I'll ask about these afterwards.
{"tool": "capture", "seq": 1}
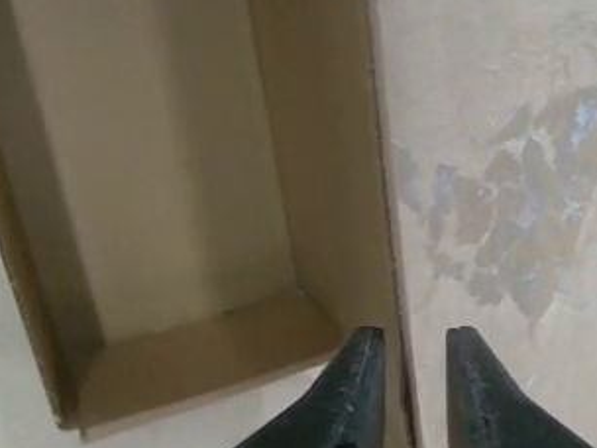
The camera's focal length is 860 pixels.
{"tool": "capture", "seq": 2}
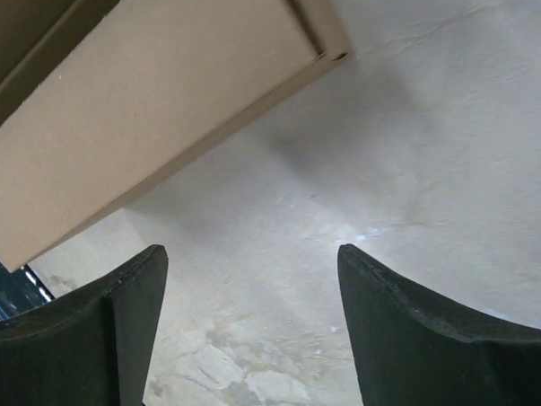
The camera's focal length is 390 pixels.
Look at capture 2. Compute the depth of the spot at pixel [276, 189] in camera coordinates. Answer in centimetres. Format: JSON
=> {"estimate_cm": 22.4}
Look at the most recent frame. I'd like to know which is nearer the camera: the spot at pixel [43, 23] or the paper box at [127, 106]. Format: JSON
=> {"estimate": "paper box at [127, 106]"}
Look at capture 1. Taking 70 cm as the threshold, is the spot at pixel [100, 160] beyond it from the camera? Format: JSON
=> {"estimate": false}
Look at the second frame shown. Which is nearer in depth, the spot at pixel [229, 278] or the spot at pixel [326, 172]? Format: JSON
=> {"estimate": "spot at pixel [326, 172]"}
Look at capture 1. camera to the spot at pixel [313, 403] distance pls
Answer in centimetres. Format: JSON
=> {"estimate_cm": 10.3}
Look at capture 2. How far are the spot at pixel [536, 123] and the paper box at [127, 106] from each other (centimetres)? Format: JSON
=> {"estimate_cm": 17.1}
